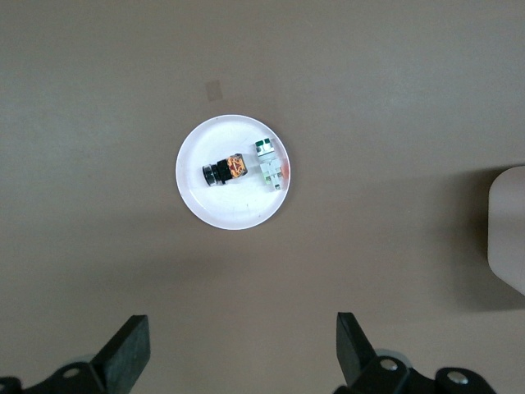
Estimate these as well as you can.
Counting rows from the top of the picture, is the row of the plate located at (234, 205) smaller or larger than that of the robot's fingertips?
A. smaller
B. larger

A

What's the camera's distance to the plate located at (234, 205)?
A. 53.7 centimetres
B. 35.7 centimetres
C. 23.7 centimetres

A

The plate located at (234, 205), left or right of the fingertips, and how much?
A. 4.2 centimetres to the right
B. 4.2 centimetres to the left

B

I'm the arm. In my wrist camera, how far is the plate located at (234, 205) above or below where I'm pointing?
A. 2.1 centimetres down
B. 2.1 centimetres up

B

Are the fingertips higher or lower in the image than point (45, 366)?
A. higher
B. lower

A

